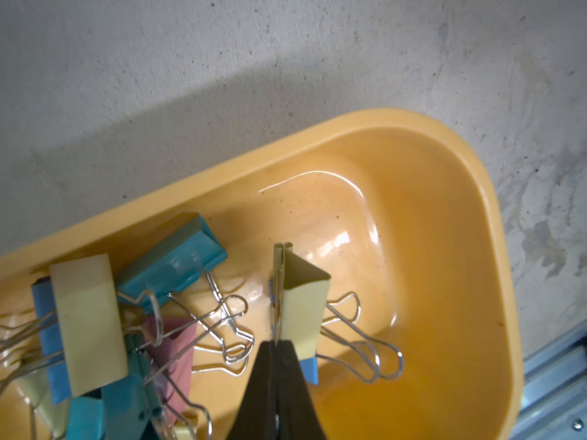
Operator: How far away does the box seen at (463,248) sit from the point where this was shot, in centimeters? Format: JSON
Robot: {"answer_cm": 11.2}
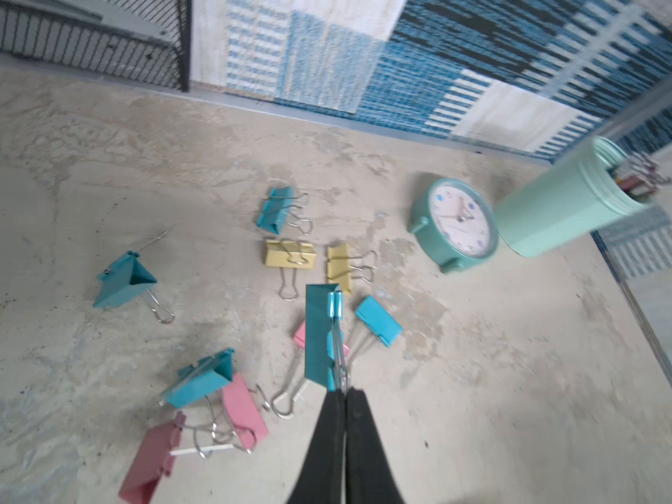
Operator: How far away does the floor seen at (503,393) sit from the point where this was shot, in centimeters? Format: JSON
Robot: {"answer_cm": 34.0}
